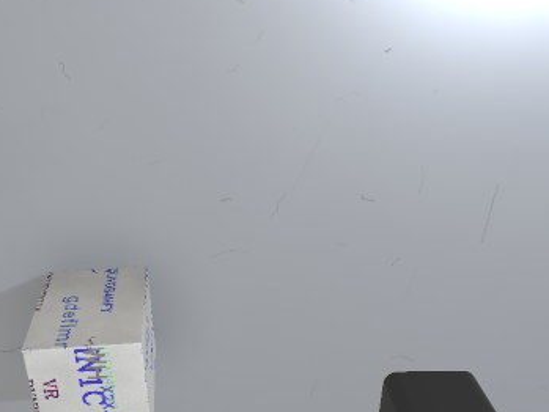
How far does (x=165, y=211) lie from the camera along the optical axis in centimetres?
35.7

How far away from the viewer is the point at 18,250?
1.161 ft

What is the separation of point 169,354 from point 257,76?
179mm

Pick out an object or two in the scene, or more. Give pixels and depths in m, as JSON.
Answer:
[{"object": "box", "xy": [93, 357], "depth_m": 0.299}]

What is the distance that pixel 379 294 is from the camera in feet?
1.309

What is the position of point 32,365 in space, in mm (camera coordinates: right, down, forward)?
(-116, 76, 296)

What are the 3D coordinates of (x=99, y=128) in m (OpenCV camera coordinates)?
(-0.091, -0.041, 0.333)

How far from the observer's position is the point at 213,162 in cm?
35.0

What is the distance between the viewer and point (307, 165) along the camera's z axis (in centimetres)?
35.9

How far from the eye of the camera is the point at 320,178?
0.363 m

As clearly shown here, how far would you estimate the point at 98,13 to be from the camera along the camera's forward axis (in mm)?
311

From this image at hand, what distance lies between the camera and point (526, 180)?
1.250 feet

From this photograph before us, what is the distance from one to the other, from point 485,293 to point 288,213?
0.134 meters

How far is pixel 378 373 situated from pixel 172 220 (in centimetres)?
17.0
